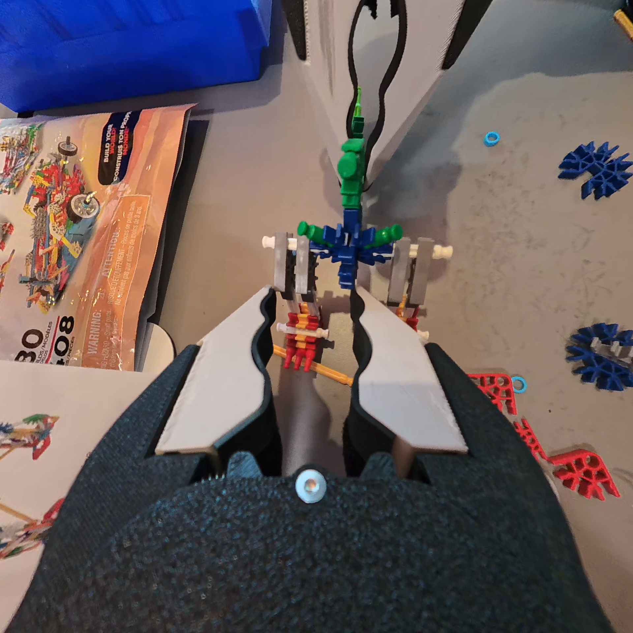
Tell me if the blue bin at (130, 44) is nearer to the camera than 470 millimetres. Yes.
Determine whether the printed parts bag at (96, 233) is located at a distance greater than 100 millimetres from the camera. Yes.
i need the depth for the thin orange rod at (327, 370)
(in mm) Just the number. 175
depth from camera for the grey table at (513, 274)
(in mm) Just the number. 173
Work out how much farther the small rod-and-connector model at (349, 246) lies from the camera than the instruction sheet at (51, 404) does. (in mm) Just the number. 48
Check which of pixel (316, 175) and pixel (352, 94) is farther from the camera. pixel (316, 175)
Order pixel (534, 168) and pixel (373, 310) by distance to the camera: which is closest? pixel (373, 310)
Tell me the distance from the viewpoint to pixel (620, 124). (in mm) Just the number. 178
